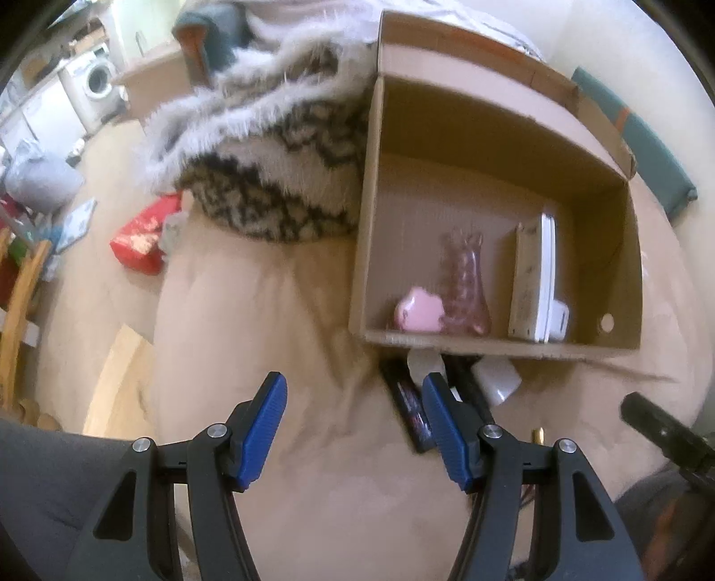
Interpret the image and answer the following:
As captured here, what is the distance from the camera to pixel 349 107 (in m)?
0.204

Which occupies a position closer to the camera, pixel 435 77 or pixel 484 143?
pixel 435 77

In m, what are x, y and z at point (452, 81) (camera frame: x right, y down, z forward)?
(0.077, -0.173, 0.152)

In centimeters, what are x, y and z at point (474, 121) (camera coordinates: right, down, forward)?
(9.7, -14.6, 17.1)

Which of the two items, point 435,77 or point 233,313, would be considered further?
point 233,313

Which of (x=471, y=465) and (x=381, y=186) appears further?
(x=381, y=186)

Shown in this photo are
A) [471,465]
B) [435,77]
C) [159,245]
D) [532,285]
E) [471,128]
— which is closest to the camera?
[471,465]

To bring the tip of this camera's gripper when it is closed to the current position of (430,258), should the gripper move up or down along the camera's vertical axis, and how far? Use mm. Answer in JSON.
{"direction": "up", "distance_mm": 75}

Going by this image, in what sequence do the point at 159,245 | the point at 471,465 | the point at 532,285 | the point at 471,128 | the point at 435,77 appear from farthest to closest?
the point at 159,245, the point at 532,285, the point at 471,128, the point at 435,77, the point at 471,465

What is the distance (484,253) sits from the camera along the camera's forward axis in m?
0.243

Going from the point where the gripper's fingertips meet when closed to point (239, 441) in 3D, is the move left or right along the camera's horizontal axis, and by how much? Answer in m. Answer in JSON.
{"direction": "left", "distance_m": 0.034}

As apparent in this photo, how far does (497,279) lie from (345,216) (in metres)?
0.156

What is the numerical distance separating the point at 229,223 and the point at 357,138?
5.78 inches

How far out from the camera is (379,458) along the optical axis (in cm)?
18.4

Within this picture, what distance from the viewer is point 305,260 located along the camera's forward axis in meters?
0.243

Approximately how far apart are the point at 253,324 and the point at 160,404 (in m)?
0.114

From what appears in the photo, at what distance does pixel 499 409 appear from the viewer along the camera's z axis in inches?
8.11

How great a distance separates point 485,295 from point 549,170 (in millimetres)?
151

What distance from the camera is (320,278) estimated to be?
238 millimetres

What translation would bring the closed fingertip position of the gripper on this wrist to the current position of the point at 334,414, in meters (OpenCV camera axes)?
(-0.014, 0.049, 0.064)

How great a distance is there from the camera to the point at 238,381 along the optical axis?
197 millimetres

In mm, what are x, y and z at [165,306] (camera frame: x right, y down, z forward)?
(-182, 3, 221)

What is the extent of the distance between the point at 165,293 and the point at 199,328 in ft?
0.206

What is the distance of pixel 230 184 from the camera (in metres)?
0.218

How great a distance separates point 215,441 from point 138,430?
62.8cm

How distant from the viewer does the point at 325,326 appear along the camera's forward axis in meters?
0.221

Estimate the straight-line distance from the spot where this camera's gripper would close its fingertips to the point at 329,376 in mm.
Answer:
80
